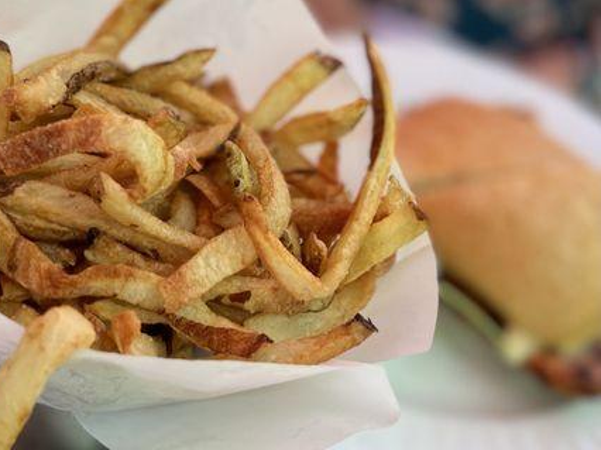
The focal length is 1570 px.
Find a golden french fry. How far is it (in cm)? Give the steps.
Pixel: (370, 181)
Endpoints: (333, 291), (373, 43)
Apparent span = √((373 - 333)² + (291 - 43)²) = 251 px
Actual span ≈ 8.5 cm
Depth = focal length × actual span / apparent span = 1570 × 8.5 / 251 = 53.2 cm
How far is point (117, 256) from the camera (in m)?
0.511
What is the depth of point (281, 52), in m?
0.652
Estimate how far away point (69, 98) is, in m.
0.521
